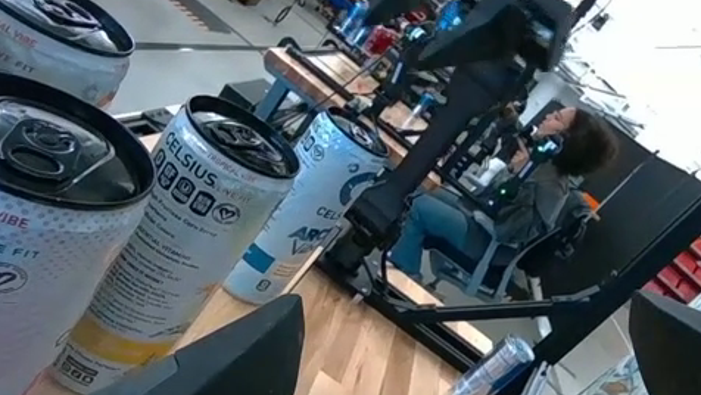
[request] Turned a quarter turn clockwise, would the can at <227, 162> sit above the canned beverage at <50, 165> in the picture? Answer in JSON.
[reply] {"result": "no"}
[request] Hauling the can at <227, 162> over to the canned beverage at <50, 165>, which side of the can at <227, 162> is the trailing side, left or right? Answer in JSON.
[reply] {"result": "right"}
